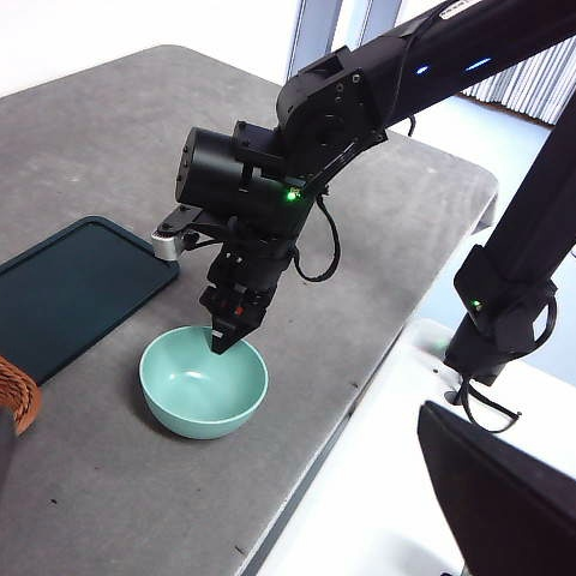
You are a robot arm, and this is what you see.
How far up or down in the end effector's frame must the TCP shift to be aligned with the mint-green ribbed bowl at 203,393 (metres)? Shift 0.219 m down.
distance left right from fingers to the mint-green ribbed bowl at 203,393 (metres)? My estimate is 0.017 m left.
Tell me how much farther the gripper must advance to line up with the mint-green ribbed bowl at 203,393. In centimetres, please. 37.0 cm from the fingertips.
